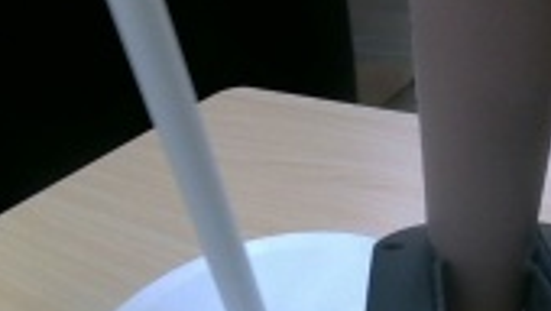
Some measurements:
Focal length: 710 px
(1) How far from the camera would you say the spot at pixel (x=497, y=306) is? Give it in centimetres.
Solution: 9.6 centimetres
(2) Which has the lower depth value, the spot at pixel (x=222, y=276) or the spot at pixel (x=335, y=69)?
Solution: The spot at pixel (x=222, y=276)
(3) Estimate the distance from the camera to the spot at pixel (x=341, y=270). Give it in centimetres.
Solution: 40.6 centimetres
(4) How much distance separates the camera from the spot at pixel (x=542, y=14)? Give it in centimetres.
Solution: 6.7 centimetres
